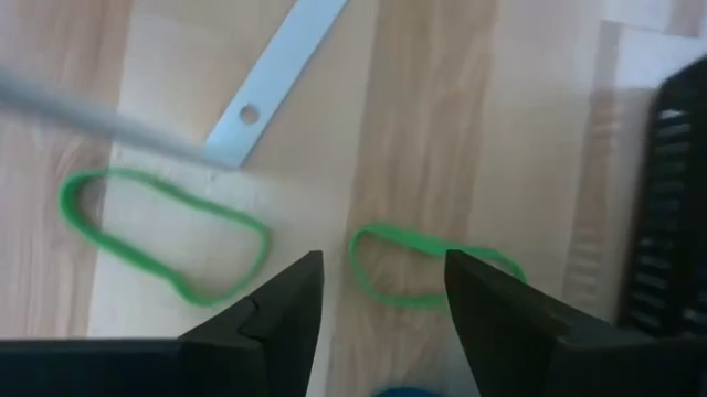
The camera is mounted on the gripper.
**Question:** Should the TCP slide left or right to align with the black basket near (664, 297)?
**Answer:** Right

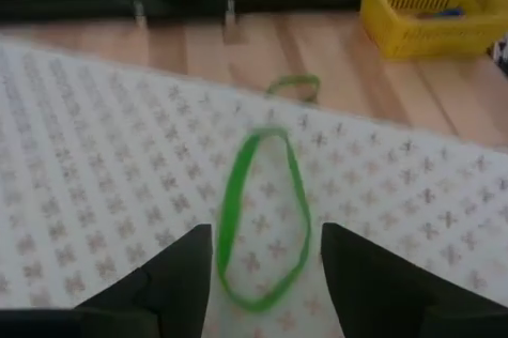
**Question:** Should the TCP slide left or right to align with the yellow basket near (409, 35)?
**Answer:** Right

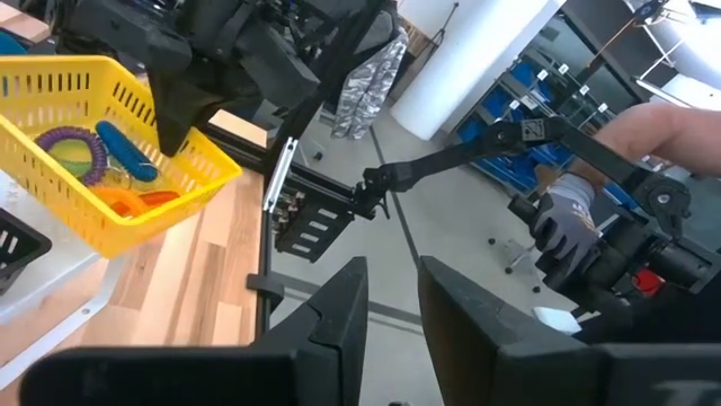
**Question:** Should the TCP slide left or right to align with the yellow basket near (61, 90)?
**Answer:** Left

